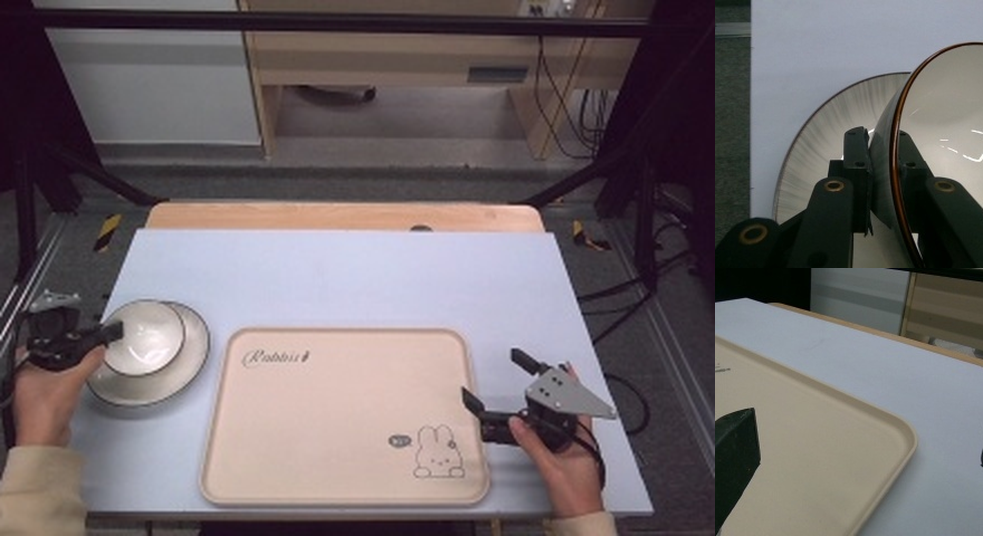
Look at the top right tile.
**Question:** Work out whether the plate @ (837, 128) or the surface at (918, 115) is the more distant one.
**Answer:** The plate @ (837, 128)

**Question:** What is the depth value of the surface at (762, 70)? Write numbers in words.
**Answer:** Eight inches

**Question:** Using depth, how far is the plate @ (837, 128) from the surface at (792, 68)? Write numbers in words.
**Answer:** Three inches

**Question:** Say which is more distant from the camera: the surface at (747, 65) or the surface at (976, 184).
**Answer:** The surface at (747, 65)

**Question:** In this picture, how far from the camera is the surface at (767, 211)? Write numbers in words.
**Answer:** Six inches

